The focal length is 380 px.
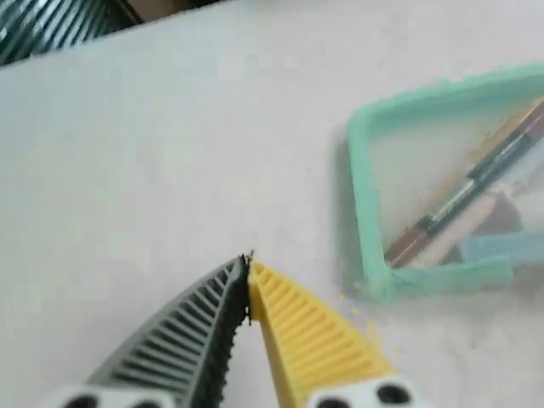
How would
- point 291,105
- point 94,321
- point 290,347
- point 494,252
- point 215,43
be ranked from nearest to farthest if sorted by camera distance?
point 290,347
point 494,252
point 94,321
point 291,105
point 215,43

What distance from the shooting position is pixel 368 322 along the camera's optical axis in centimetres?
17.3

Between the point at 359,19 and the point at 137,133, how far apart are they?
0.664 ft

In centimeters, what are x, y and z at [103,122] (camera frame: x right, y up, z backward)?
(-14.1, 6.8, -32.1)

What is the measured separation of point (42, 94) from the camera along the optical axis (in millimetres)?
376

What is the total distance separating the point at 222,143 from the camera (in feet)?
0.884

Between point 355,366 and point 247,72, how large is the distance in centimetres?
27.0

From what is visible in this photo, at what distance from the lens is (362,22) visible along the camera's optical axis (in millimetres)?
313

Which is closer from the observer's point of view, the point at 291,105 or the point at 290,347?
the point at 290,347

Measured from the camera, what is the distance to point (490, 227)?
0.602ft

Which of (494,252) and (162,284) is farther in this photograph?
(162,284)

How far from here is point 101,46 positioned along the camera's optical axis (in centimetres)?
40.5

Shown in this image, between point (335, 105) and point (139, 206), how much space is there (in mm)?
148

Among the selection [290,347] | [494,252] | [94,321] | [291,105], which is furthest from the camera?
[291,105]

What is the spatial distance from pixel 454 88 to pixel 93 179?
252mm

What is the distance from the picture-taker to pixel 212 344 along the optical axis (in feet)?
0.312

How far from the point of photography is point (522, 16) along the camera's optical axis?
0.267m

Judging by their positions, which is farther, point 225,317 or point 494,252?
point 494,252

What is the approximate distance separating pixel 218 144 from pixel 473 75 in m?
0.172

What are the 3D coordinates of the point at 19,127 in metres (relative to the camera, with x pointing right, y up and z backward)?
(-0.231, 0.070, -0.351)

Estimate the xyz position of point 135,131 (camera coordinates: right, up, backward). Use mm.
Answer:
(-108, 58, -303)

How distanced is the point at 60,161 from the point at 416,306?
0.912ft

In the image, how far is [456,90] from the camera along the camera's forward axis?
0.236 meters
